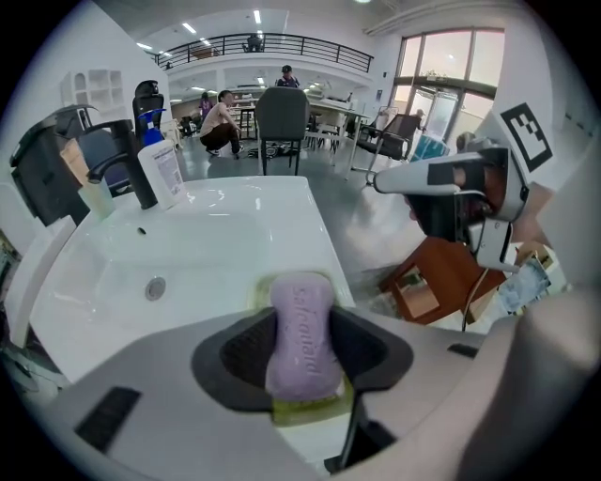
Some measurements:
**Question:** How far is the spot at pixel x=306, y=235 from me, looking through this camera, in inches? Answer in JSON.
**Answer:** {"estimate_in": 7.6}

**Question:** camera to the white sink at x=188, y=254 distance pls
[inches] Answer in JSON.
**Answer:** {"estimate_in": 6.3}

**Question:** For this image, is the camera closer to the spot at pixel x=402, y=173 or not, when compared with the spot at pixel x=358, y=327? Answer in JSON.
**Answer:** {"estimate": false}

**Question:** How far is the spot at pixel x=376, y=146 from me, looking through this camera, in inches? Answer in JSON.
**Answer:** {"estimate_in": 49.8}

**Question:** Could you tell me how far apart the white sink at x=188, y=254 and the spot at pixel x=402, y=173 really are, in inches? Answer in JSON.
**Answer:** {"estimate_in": 10.2}

